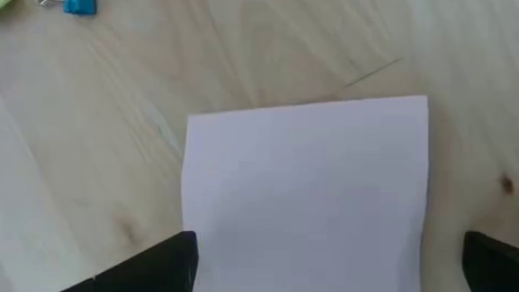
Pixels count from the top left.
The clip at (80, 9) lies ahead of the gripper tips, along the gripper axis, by 0.023 m.
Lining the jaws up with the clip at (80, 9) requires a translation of 0.075 m left and 0.068 m up.
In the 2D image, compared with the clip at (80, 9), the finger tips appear lower.
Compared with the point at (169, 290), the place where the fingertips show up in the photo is higher.
